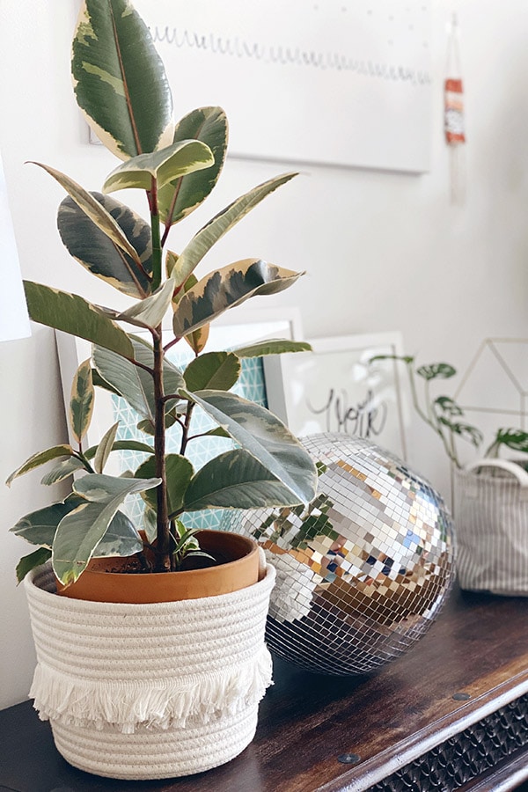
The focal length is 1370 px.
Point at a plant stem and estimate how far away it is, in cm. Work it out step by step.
Location: (161, 464)
Opposite edges: (157, 328), (163, 571)
Span in the image = √((163 - 157)² + (571 - 328)²) = 243 px
True span ≈ 24.3 cm
Distance from the camera = focal length · true span / span in the image = 1370 · 24.3 / 243 = 137.0 cm
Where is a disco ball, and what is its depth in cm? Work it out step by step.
Location: (354, 561)
Opposite edges: (331, 673), (378, 446)
Span in the image = √((378 - 331)² + (673 - 446)²) = 232 px
True span ≈ 26.6 cm
Distance from the camera = focal length · true span / span in the image = 1370 · 26.6 / 232 = 157.1 cm
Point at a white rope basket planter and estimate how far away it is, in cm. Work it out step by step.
Location: (150, 678)
Opposite edges: (35, 676), (269, 681)
Span in the image = √((269 - 35)² + (681 - 676)²) = 234 px
True span ≈ 23.3 cm
Distance from the camera = focal length · true span / span in the image = 1370 · 23.3 / 234 = 136.4 cm
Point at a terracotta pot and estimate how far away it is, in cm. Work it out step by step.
Location: (172, 582)
Opposite edges: (59, 592), (258, 561)
Span in the image = √((258 - 59)² + (592 - 561)²) = 201 px
True span ≈ 20.0 cm
Distance from the camera = focal length · true span / span in the image = 1370 · 20.0 / 201 = 136.3 cm
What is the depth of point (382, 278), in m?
2.150
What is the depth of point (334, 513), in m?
1.582
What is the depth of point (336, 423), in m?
2.004
